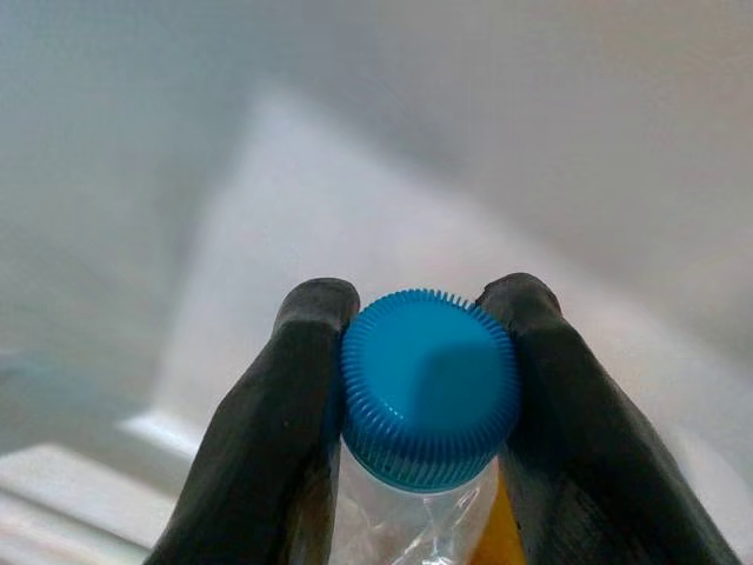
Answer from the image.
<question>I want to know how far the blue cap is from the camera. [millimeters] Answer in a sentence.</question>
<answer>The range from the camera to the blue cap is 72 mm.</answer>
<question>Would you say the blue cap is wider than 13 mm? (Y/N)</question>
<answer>Y</answer>
